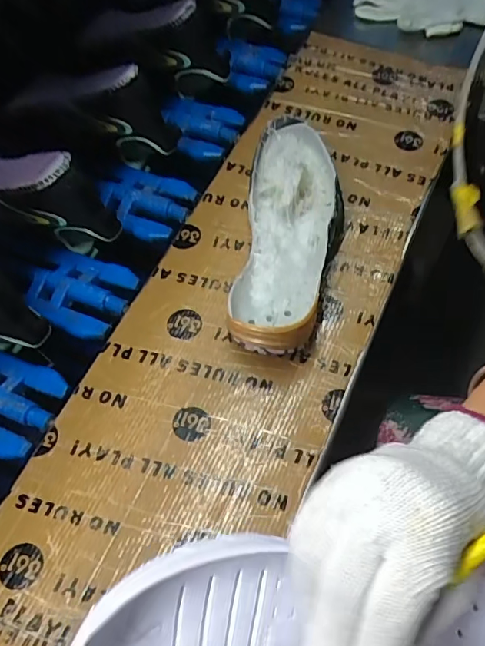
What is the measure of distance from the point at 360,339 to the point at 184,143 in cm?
38.0

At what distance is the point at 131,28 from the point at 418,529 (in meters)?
0.68

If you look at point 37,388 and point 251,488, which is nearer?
point 251,488

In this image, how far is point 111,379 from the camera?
0.46 metres

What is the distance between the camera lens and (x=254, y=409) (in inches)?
17.09

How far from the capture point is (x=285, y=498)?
0.39 meters

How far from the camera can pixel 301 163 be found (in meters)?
0.50

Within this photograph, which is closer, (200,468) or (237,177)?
(200,468)

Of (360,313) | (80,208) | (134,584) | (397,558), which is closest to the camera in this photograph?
(397,558)

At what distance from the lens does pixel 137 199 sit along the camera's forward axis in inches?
24.42

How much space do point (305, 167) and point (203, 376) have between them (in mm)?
232

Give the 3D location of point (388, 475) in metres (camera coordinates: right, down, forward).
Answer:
(0.064, 0.067, 0.201)

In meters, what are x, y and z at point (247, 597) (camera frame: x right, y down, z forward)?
(0.003, 0.147, 0.248)

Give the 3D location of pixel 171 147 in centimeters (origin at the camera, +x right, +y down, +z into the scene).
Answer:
(-8.3, -21.0, 62.8)

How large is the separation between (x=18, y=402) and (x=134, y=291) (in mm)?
165

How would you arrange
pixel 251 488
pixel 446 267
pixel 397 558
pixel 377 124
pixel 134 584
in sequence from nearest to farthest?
pixel 397 558
pixel 134 584
pixel 251 488
pixel 377 124
pixel 446 267

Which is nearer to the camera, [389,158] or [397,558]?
[397,558]

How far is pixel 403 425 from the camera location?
1.751 ft

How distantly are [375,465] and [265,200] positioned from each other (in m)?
0.36

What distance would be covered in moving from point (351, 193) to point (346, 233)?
0.206 feet

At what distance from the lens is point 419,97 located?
614 millimetres

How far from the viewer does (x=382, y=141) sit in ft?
1.91

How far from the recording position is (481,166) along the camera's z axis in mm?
706
